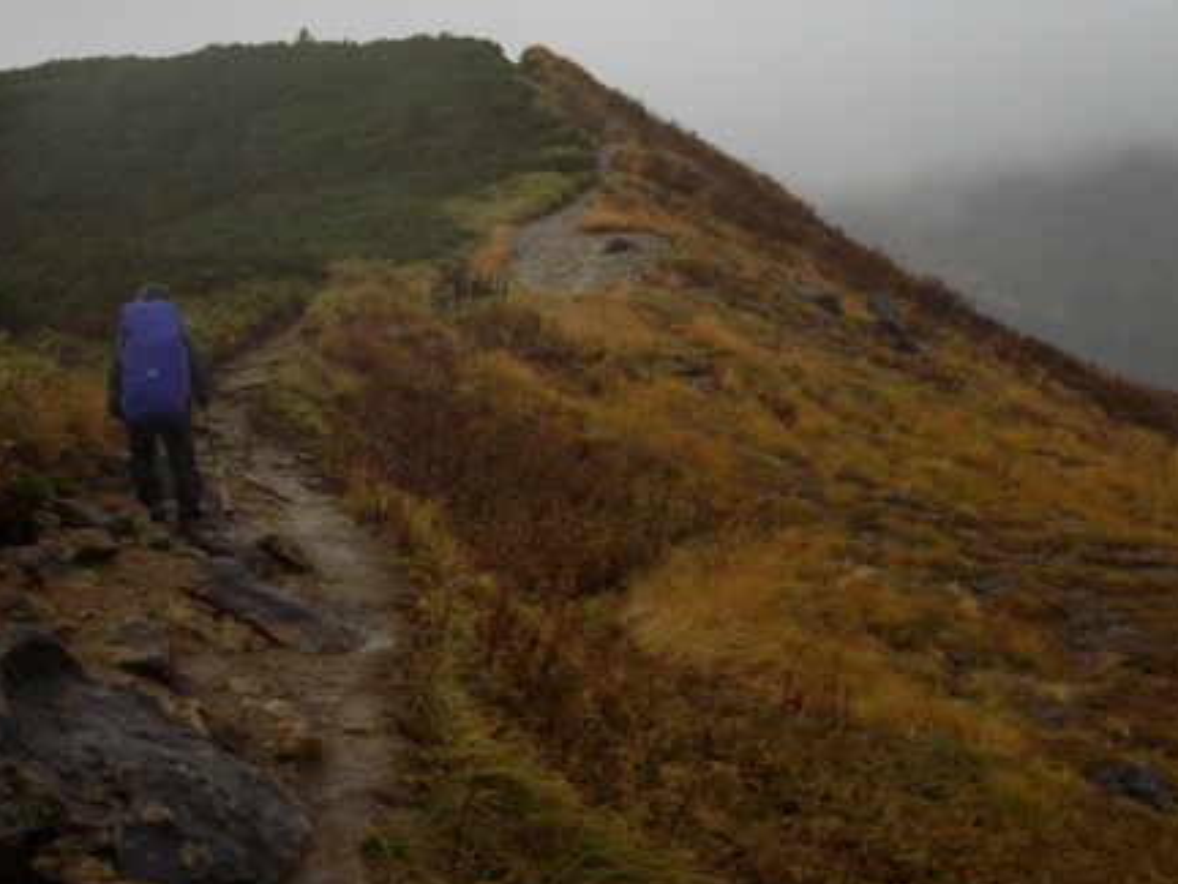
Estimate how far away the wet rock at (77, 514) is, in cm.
684.4
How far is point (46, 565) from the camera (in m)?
5.99
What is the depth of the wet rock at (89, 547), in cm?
649.2
